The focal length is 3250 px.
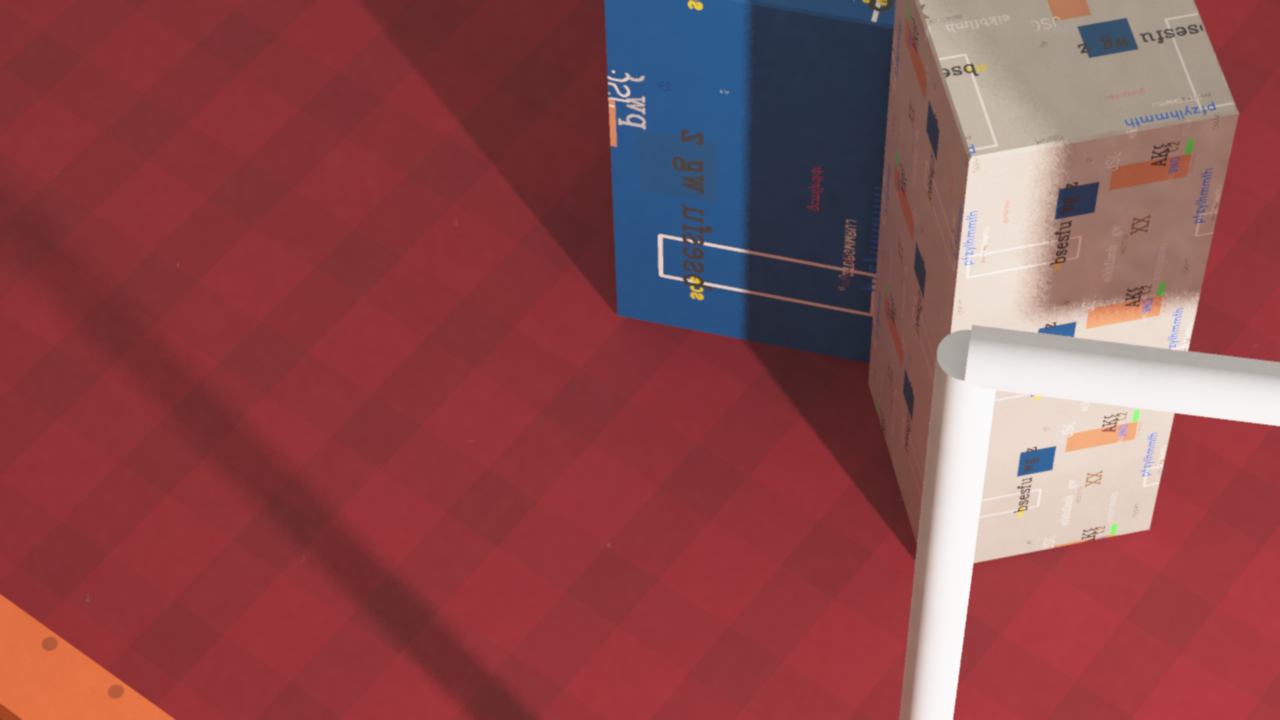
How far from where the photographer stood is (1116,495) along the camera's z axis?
3.150ft

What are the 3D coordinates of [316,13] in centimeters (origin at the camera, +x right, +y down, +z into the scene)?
(-11.0, -11.8, 110.3)

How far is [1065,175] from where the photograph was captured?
821mm

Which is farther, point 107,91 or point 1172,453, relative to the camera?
point 107,91

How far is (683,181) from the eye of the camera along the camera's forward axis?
0.962 meters

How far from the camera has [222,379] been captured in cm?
101.9

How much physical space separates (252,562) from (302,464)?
3.7 centimetres

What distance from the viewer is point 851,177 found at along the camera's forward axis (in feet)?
3.088

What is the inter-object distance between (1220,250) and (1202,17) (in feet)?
0.319

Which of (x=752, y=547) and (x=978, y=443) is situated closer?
(x=978, y=443)

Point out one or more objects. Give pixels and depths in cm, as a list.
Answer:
- box (1045,232): 84.0 cm

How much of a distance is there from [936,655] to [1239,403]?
0.114m

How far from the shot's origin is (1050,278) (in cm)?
85.8

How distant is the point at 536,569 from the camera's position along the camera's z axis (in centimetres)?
97.8

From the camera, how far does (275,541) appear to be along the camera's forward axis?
985mm

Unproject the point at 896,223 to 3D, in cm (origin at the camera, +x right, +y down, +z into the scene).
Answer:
(7.3, -3.9, 91.8)

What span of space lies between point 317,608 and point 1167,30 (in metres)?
0.315

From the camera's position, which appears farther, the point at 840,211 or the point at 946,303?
the point at 840,211
